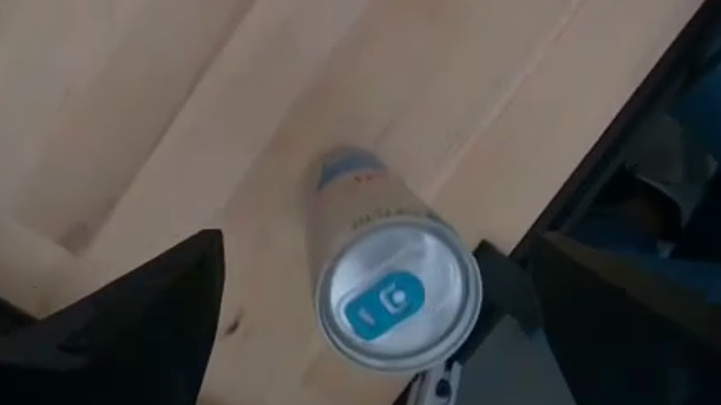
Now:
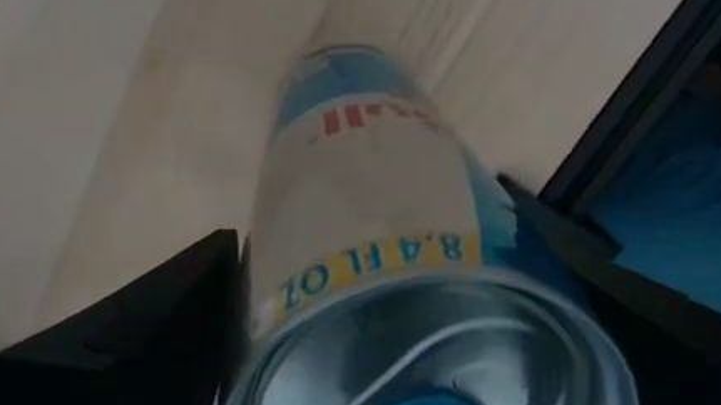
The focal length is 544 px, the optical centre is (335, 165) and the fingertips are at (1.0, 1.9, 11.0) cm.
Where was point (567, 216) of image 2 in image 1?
[524, 269]
